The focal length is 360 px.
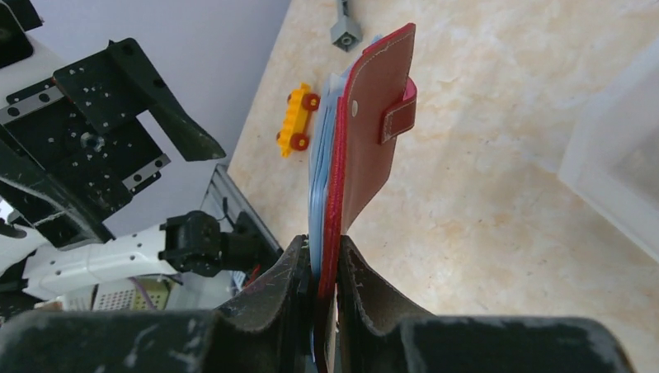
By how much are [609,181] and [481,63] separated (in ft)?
0.60

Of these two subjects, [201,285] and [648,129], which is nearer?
[648,129]

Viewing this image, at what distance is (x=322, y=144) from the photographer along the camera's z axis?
11.9cm

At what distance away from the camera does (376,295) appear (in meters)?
0.08

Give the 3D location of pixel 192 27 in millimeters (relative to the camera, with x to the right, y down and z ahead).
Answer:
(-264, -305, 692)

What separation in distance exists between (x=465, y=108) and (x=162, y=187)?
678mm

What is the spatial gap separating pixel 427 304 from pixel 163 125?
0.28 metres

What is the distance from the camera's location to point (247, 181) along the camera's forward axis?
0.71 metres

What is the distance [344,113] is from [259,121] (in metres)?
0.62

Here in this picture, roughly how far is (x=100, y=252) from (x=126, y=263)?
0.04 meters

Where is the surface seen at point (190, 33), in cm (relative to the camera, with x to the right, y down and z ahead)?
(-26.8, -29.6, 69.5)

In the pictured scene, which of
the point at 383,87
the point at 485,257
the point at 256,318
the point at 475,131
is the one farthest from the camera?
the point at 475,131

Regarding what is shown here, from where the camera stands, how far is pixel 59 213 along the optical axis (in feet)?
0.77

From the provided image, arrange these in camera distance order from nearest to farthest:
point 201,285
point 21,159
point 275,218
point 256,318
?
1. point 256,318
2. point 21,159
3. point 275,218
4. point 201,285

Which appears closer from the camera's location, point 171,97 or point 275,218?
point 171,97

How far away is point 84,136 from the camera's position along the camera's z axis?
25.8 centimetres

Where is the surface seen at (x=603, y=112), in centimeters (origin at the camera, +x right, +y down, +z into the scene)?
(16.0, -4.3, 20.5)

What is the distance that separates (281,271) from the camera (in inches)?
3.94

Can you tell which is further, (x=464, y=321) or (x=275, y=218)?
(x=275, y=218)

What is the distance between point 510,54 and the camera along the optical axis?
1.075ft

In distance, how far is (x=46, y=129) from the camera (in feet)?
0.80

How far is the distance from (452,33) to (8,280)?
0.64 metres

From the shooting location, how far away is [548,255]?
10.64 inches
